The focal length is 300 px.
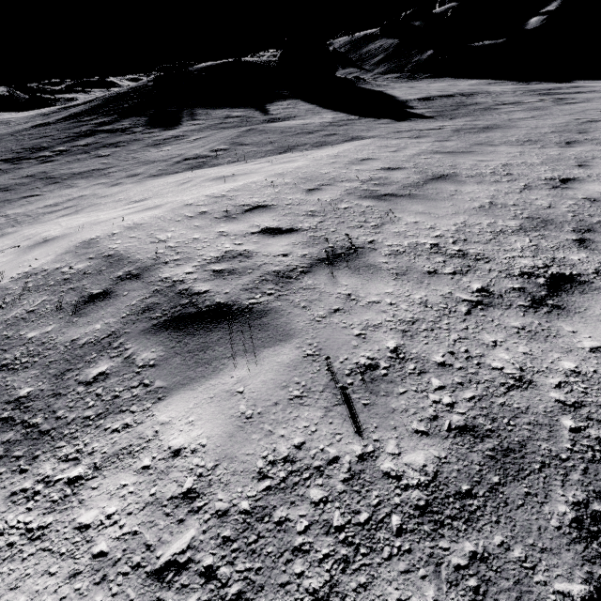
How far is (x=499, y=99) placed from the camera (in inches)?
631

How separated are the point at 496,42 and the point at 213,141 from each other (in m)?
61.5

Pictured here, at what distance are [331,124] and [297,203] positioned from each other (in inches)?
421

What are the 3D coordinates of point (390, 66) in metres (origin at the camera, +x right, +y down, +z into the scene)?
(16.82, -43.93, 56.34)

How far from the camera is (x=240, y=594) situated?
127 cm

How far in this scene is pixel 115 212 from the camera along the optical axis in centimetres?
623

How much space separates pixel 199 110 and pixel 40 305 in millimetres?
20967

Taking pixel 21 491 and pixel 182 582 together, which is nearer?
pixel 182 582

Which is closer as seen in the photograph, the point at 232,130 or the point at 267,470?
the point at 267,470

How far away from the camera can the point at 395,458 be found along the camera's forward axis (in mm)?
1680

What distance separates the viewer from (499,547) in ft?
4.49

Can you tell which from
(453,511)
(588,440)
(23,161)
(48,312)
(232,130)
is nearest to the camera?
(453,511)

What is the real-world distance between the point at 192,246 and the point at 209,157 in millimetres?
8956

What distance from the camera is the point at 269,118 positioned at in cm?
1669

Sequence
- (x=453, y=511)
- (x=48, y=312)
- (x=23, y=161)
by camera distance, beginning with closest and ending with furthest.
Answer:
(x=453, y=511) → (x=48, y=312) → (x=23, y=161)

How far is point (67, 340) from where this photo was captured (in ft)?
9.11

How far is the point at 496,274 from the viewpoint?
3.19 meters

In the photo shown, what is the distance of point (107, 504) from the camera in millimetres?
1585

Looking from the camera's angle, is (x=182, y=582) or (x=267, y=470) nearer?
(x=182, y=582)

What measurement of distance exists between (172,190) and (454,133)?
9.39 metres

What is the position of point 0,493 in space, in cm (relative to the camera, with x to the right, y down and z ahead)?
(-181, 116, 181)

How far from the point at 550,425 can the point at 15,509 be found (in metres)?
3.14

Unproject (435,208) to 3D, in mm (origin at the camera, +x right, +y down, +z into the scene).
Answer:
(2195, -1491, 4895)
